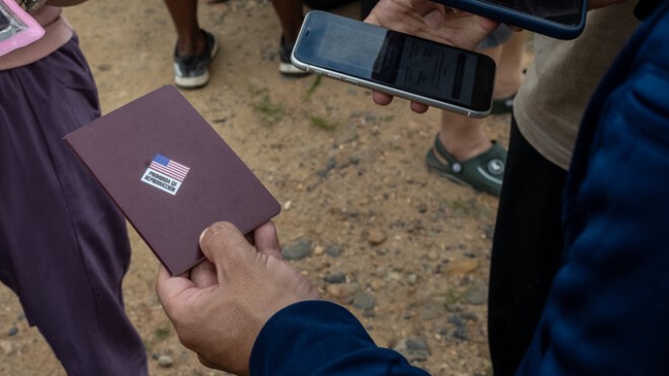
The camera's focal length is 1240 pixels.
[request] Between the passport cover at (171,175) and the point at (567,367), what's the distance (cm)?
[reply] Somewhere around 43.3 cm.
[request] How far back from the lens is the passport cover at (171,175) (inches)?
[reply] 40.1 in from the camera.
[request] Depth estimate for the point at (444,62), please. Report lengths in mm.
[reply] About 1071 mm from the camera.
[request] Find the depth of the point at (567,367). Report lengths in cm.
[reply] The camera is 65.1 cm from the point at (567,367).
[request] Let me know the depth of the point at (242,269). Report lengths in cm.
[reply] 89.3 cm.
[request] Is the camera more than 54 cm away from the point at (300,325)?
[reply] Yep.
